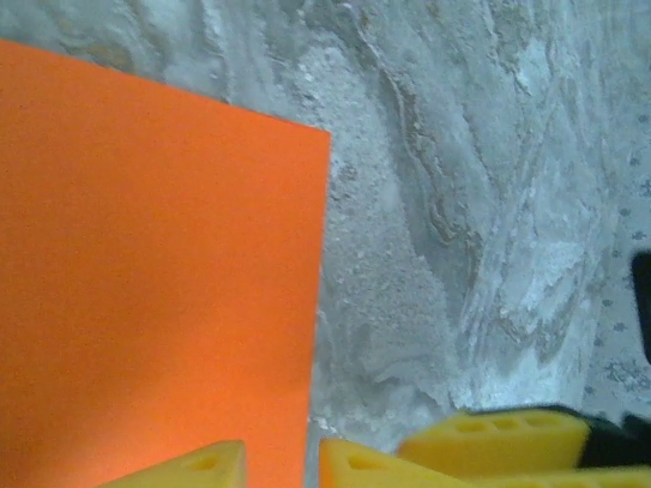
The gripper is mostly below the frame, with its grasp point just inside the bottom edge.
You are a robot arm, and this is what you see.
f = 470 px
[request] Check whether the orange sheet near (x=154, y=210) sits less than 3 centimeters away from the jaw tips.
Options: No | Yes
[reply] No
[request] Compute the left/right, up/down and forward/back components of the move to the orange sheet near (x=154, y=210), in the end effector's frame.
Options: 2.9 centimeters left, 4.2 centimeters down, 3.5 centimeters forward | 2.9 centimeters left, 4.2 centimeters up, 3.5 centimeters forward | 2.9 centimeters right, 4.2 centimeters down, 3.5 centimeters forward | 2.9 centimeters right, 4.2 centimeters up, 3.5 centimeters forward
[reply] 2.9 centimeters left, 4.2 centimeters up, 3.5 centimeters forward
